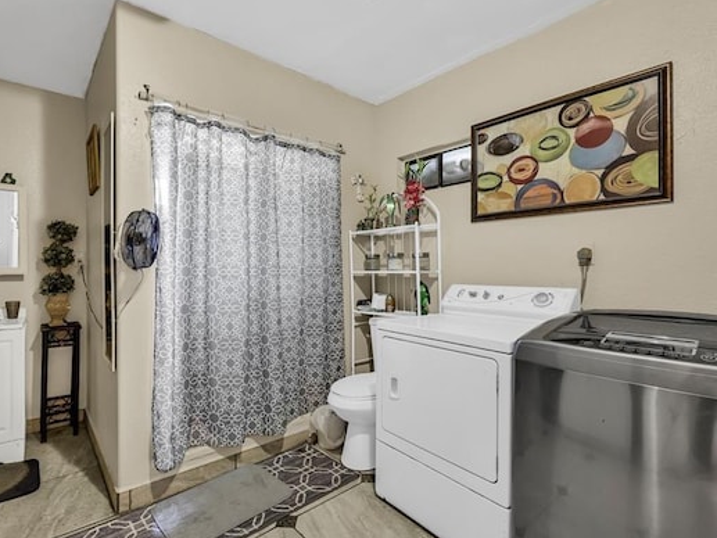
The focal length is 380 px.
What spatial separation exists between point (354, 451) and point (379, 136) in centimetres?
236

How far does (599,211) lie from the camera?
207 cm

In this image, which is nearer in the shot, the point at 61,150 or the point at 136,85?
the point at 136,85

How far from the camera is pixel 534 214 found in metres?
2.28

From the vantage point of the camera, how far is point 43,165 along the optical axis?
2675 mm

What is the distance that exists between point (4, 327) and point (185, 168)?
152cm

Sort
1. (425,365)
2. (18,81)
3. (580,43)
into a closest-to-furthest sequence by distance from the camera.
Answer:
(425,365) → (580,43) → (18,81)

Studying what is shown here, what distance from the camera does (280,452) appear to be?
2449 millimetres

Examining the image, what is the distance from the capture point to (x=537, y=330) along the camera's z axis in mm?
1592

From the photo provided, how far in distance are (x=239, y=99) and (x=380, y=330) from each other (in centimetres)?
165

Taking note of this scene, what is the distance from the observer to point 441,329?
1.80 meters

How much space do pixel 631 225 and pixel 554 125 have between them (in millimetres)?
676

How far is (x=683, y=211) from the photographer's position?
1855mm

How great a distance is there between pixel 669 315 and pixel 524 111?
1.32 metres

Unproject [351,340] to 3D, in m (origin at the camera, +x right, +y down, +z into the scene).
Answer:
(-0.07, 0.55, 2.94)

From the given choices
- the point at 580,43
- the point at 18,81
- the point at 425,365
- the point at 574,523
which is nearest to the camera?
the point at 574,523

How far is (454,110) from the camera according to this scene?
8.68 ft

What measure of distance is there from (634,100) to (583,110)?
0.21m

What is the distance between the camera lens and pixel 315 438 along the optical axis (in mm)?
2615

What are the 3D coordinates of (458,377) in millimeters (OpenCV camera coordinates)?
(419, 465, 1671)

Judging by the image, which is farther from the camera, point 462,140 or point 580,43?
point 462,140

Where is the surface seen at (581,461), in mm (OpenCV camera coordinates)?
(729, 634, 1324)

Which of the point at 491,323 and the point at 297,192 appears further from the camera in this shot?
the point at 297,192
